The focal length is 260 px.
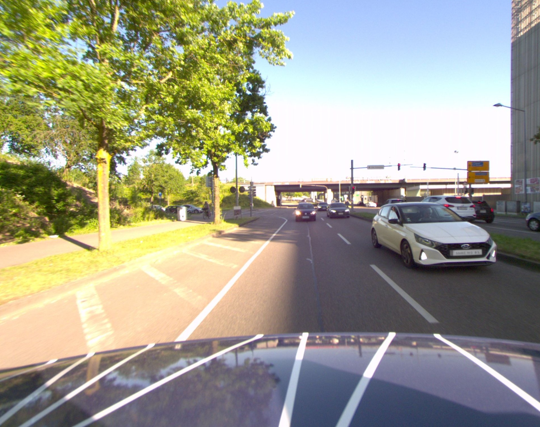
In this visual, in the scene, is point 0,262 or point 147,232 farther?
point 147,232

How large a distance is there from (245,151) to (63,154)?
1608 centimetres

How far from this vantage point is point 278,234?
13705mm

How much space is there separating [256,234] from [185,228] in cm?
546

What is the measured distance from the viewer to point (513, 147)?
28.3 meters

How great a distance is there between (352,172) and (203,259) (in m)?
24.1

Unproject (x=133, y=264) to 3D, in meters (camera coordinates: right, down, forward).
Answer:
(-3.58, 1.37, 7.61)

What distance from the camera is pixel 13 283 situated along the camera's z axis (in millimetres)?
6460

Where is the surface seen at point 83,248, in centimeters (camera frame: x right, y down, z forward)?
(-666, 123, 1055)

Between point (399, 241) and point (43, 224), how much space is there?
16003 mm

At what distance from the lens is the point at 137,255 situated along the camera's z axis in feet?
28.9

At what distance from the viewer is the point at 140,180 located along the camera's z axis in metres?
39.3

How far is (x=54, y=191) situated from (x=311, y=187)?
63206mm

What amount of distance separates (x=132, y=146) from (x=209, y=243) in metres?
4.88

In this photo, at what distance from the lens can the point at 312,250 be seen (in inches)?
347

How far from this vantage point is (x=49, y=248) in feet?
35.0

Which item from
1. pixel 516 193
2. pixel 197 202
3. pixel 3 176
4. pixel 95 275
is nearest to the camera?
pixel 95 275

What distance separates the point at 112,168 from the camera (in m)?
24.6

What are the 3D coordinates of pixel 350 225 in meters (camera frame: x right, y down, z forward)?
(5.36, 0.80, 16.20)

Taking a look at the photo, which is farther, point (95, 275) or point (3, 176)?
point (3, 176)

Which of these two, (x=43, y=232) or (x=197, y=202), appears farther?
(x=197, y=202)

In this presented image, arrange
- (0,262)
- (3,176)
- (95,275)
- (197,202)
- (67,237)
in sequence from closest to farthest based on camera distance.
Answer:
(95,275) < (0,262) < (67,237) < (3,176) < (197,202)

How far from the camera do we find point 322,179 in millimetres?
69537
